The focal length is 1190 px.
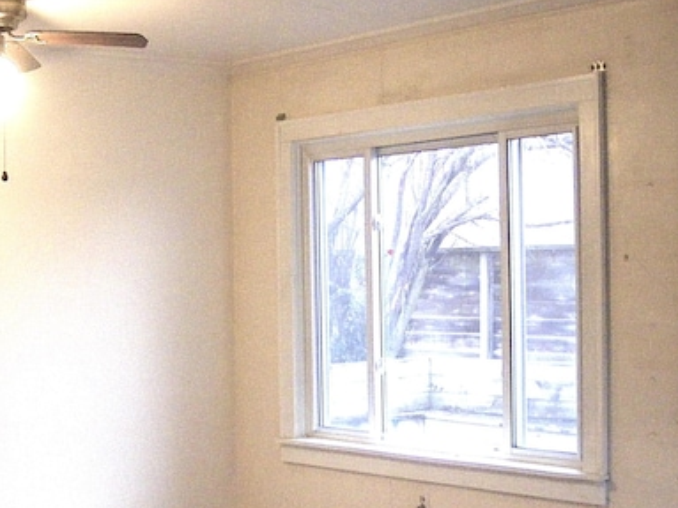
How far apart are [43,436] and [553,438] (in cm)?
222

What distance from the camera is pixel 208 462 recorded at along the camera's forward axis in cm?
577

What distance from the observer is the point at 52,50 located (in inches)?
208

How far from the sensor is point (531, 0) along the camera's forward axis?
4.61 m

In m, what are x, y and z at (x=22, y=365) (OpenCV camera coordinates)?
(-1.40, 0.49, 5.17)

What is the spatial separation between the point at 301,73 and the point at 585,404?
2091mm

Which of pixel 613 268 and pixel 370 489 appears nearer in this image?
pixel 613 268

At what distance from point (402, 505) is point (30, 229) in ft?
6.66

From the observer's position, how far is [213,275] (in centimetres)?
585

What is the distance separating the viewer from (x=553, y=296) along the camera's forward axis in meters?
4.71

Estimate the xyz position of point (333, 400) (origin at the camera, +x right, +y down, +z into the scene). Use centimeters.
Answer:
(-2, 69, 560)

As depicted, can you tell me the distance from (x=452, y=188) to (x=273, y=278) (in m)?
1.08

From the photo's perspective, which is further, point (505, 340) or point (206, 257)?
point (206, 257)

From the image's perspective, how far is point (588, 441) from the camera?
4447 mm

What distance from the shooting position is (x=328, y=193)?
561 cm

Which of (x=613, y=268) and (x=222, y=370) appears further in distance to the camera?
(x=222, y=370)

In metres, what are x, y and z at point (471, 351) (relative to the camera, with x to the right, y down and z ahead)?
(0.55, 0.41, 4.99)

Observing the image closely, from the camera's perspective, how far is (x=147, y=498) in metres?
5.55

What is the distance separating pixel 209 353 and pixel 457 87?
6.02 feet

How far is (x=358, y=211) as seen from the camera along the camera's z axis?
5.46 metres

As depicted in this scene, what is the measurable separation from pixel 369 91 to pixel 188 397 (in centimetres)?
171
